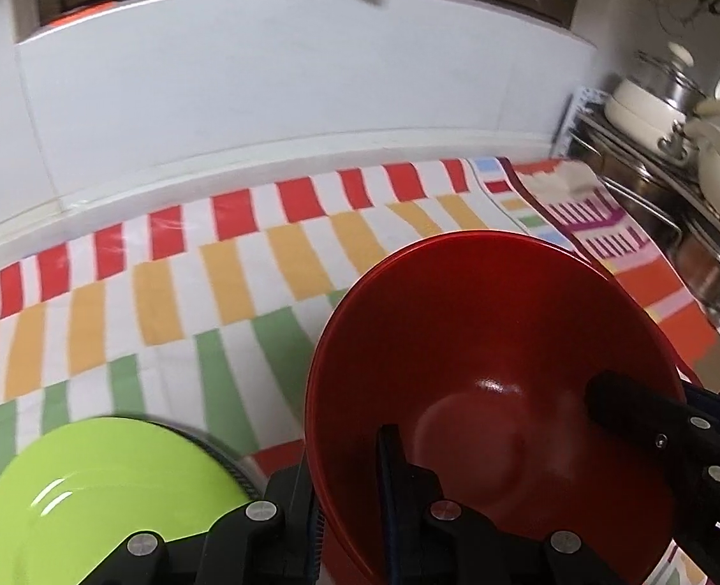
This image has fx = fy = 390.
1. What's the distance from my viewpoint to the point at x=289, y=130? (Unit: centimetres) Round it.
38 centimetres, roughly.
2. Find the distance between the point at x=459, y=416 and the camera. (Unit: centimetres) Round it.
Approximately 13 centimetres.
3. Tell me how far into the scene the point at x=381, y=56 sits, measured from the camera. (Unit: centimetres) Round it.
I'd say 35 centimetres.
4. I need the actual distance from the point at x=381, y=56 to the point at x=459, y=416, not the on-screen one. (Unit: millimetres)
Roughly 366 millimetres in a straight line.
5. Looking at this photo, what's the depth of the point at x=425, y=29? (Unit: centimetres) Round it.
Approximately 34 centimetres.
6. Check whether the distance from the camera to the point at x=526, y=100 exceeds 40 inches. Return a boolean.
False
